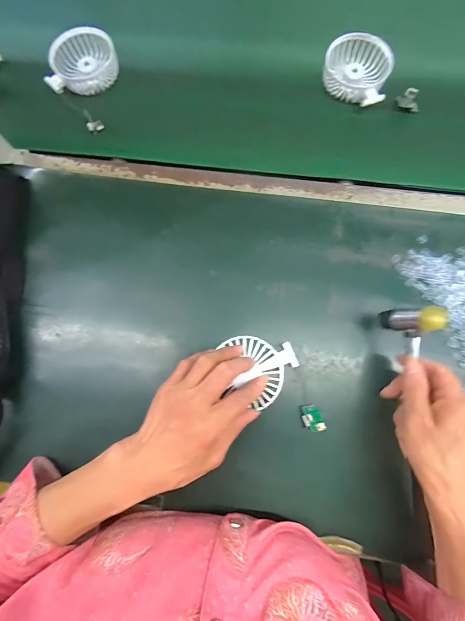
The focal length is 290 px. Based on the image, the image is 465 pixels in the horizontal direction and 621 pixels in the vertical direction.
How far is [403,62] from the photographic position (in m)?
0.64

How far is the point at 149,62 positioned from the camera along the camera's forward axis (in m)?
0.50

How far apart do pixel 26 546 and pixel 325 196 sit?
0.48 meters

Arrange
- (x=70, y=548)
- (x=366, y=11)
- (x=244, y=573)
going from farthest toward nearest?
(x=366, y=11) > (x=70, y=548) > (x=244, y=573)

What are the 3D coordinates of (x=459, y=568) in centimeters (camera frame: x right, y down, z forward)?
(18.6, 21.1, 24.2)

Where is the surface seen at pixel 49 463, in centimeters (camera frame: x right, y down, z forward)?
(-21.2, 17.7, 34.0)

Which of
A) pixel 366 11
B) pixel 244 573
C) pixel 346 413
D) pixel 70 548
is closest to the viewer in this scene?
pixel 244 573

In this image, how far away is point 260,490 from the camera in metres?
0.34

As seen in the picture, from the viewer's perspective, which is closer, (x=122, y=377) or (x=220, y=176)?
(x=122, y=377)

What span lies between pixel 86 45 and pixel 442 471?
2.246 ft

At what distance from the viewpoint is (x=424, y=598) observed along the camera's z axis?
286mm

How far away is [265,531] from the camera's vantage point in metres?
0.28

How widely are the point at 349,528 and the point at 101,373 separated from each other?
0.33m

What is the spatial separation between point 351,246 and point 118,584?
407 mm

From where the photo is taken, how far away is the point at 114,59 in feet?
1.38

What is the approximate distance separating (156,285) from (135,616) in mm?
306

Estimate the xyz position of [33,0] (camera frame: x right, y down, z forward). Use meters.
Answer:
(-0.330, -0.512, 0.487)

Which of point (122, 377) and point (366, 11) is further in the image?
point (366, 11)

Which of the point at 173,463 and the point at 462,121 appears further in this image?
the point at 462,121

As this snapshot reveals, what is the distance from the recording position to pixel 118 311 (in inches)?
14.60

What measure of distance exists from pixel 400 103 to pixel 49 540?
2.120 ft

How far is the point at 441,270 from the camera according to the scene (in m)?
0.36

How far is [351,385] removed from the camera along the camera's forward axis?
34.7 centimetres
